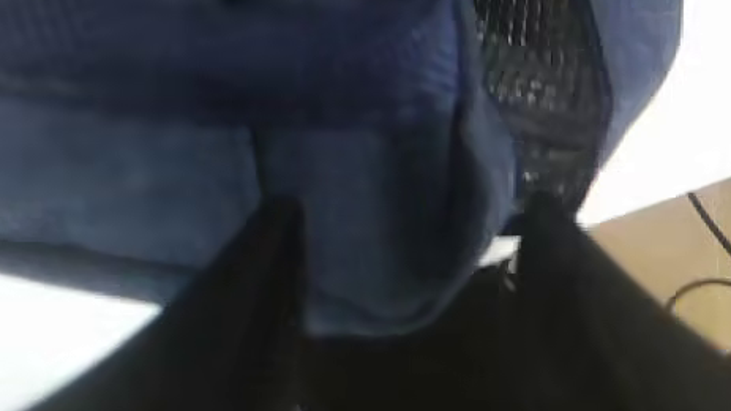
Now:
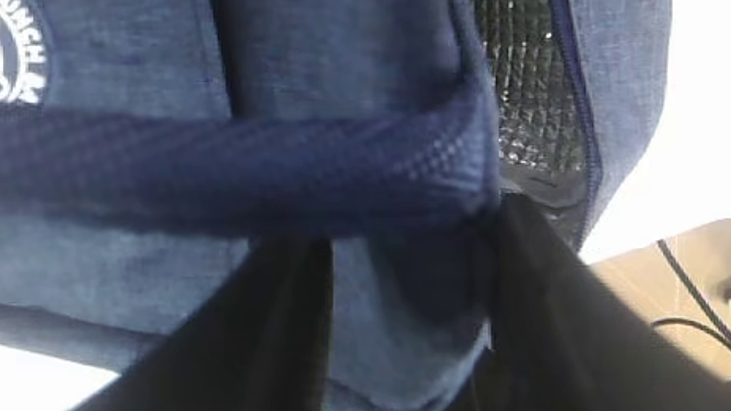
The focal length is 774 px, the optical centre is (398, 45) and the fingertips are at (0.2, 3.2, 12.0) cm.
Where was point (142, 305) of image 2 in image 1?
[163, 236]
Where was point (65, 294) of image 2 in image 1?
[93, 229]
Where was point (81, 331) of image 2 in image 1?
[107, 266]
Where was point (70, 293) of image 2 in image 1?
[97, 227]
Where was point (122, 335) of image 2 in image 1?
[145, 268]
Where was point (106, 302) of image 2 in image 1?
[131, 235]
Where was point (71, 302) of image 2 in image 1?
[99, 237]
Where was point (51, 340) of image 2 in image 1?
[81, 279]
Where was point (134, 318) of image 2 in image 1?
[156, 249]
